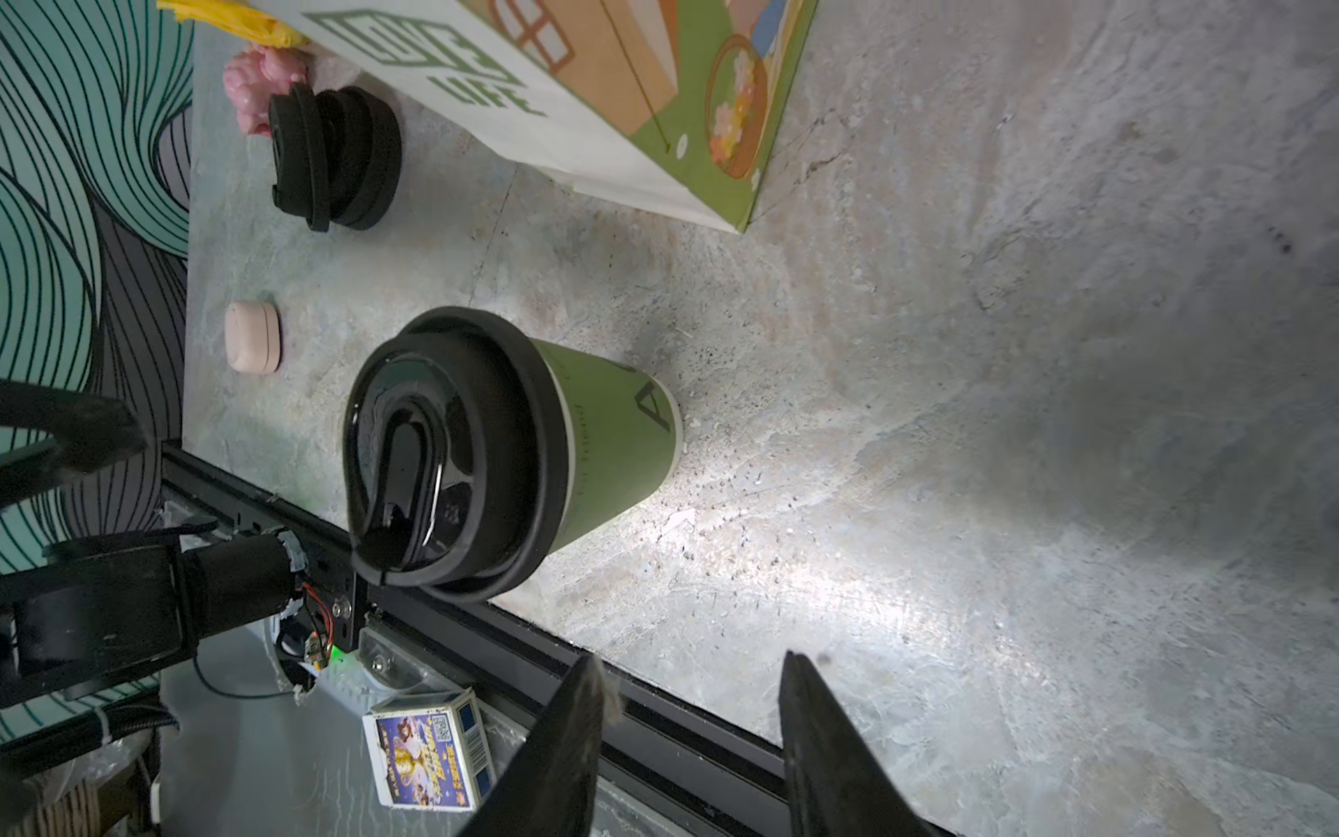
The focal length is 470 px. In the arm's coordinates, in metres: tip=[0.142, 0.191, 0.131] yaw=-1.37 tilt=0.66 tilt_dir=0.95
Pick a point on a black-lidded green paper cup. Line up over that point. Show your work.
Black-lidded green paper cup: at (509, 437)
Going straight down, the gripper lands at: (819, 534)
Offset right in the picture: about -0.061 m
Offset up in the picture: about 0.044 m
Picture right, in the arm's axes = (cos(yaw), sin(yaw)) = (cos(-1.37), sin(-1.37)) = (0.199, -0.980)
Picture up, in the arm's axes = (-sin(yaw), cos(yaw)) = (0.980, 0.199)
Move = offset right * picture right + offset up * picture up = -0.061 * (0.199, -0.980) + 0.044 * (0.980, 0.199) = (0.031, 0.069) m
Target = tip + move = (0.142, 0.191) + (0.031, 0.069) = (0.173, 0.260) m
Length of the move = sqrt(0.031^2 + 0.069^2) = 0.076 m
Lined up already (within 0.02 m)? 0.076 >= 0.02, so no
